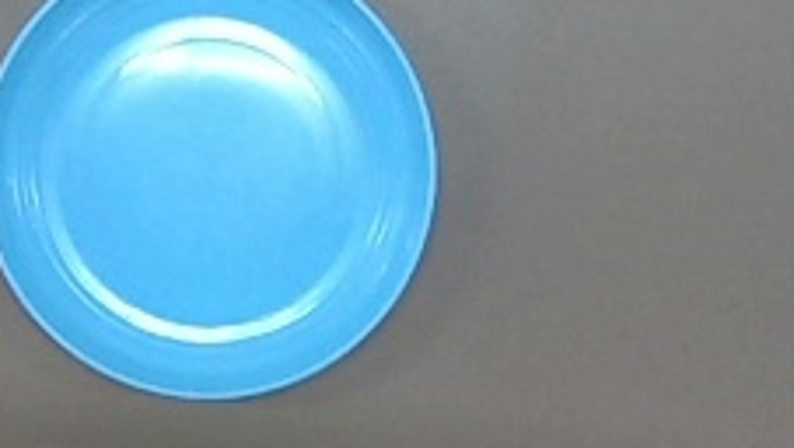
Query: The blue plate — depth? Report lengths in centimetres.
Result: Approx. 60.0 cm
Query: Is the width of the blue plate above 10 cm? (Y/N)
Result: Y
